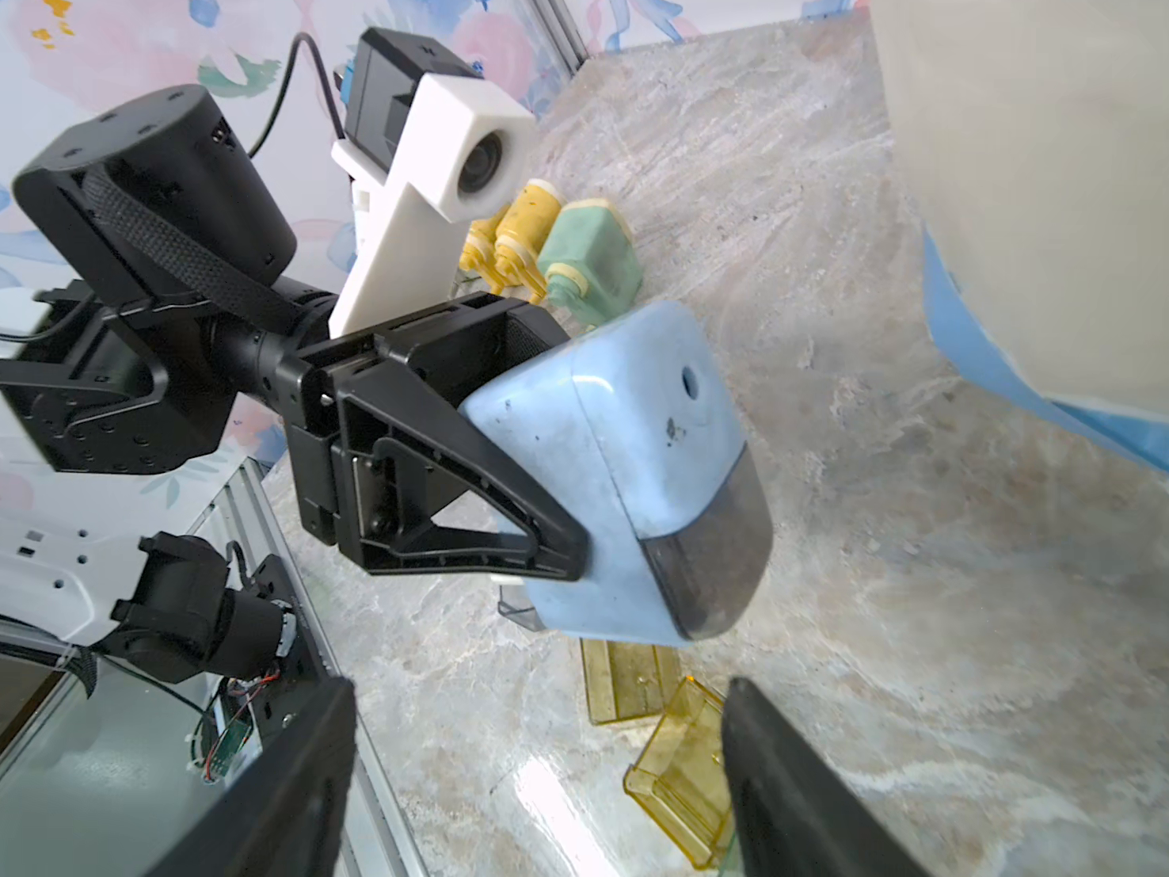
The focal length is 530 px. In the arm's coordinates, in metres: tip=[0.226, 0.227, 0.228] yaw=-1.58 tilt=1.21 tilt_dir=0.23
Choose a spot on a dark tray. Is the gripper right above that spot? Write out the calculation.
Dark tray: pixel (712, 554)
Going straight down, the gripper lands at: (802, 805)
Error right in the image ≈ 0.024 m, after correcting for the viewing angle (in raw pixels, the point is left of the landing spot)
Error up in the image ≈ 0.037 m
Image right, in the arm's axes = (cos(yaw), sin(yaw)) = (cos(-1.58), sin(-1.58)) = (-0.009, -1.000)
Image up, in the arm's axes = (-sin(yaw), cos(yaw)) = (1.000, -0.009)
Move = error right · image right + error up · image up = 0.024 · (-0.009, -1.000) + 0.037 · (1.000, -0.009) = (0.037, -0.024) m
Goal = tip + move = (0.226, 0.227) + (0.037, -0.024) = (0.263, 0.203) m
Length of the move = √(0.037² + (-0.024)²) = 0.044 m
Lined up (within 0.02 m)? 0.044 ≥ 0.02, so no
